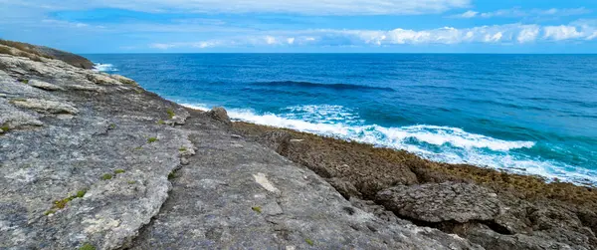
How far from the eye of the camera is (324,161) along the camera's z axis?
22.6 m

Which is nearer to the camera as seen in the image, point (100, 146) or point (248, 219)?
point (248, 219)

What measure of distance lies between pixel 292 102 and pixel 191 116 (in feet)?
126

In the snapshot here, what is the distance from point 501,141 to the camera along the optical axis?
3584 centimetres

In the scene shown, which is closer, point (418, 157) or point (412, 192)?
point (412, 192)

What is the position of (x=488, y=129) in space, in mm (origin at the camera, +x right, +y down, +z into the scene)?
(22251, 584, 39938)

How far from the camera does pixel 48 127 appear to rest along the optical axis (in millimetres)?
14281

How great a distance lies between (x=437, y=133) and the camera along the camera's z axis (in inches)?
1519

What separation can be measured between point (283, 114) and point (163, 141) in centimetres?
3514

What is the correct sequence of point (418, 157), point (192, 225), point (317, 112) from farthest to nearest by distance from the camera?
point (317, 112) → point (418, 157) → point (192, 225)

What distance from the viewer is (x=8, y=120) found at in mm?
13688

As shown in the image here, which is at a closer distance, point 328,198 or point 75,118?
point 328,198

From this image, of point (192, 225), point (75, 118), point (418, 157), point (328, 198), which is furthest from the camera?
point (418, 157)

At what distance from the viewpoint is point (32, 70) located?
23.3 m

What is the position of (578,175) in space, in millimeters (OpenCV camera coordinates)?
(22640, 4102, 27500)

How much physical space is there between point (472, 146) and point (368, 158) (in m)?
15.2

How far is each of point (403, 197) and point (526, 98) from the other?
57.8 meters

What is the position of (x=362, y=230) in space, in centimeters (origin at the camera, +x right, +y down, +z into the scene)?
(211, 346, 1117)

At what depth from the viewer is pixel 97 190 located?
10.3 metres

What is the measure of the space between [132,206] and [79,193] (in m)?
1.69

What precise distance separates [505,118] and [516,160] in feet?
57.5

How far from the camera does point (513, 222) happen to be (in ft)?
49.6

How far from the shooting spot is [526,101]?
189ft
